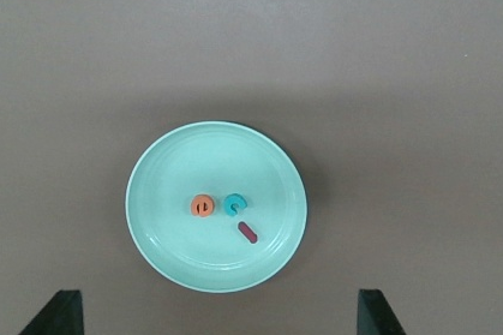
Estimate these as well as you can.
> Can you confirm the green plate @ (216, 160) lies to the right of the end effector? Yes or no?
no
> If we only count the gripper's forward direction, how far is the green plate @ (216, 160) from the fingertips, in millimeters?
About 350 millimeters along the axis.
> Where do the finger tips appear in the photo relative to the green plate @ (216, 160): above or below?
In the photo, the finger tips are below the green plate @ (216, 160).
